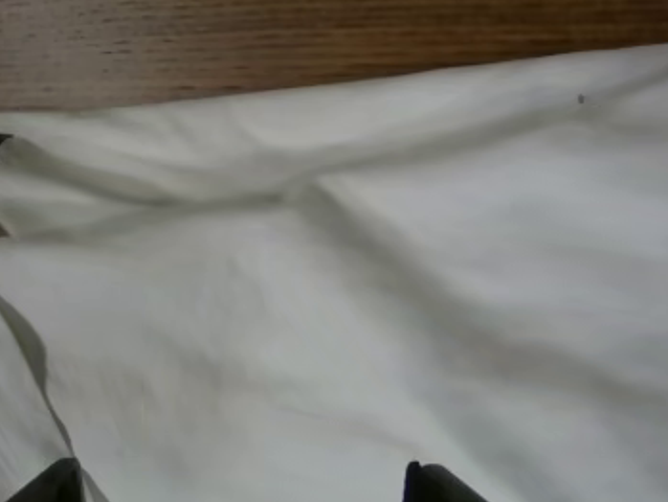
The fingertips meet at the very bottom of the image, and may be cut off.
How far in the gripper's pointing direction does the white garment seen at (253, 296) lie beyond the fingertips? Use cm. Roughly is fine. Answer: 10 cm
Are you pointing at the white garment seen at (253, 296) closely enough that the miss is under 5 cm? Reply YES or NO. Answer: YES
